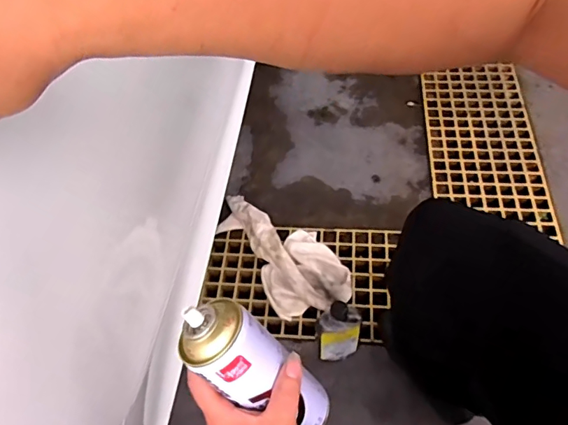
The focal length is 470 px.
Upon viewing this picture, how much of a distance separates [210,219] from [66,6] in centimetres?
68.4

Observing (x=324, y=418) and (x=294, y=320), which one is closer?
(x=324, y=418)

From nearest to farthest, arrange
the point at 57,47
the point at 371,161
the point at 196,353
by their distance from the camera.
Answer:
the point at 57,47, the point at 196,353, the point at 371,161

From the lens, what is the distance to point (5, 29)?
0.604ft

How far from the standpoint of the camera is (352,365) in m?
0.948

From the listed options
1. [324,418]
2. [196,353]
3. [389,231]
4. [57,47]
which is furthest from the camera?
[389,231]

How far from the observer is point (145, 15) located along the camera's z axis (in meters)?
0.199

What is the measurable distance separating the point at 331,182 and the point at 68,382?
823 mm

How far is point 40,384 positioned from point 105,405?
0.087 meters

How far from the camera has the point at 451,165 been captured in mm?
558

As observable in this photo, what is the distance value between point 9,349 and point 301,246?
25.90 inches

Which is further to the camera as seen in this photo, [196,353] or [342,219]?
[342,219]

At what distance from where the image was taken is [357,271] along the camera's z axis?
1.090 metres

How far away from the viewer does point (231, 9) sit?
0.205 meters

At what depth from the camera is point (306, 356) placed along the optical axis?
961 mm

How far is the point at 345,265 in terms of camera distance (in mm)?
1095

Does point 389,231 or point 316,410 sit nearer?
point 316,410

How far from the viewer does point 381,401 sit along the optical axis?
0.911 m

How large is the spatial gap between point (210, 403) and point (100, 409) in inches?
10.67

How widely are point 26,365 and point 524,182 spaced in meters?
0.614

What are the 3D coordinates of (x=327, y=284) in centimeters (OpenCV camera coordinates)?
(9.6, 15.8, 103.2)

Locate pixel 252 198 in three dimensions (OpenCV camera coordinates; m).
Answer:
(-0.078, -0.036, 1.187)

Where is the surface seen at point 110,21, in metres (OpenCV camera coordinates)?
(-0.073, -0.080, 0.197)
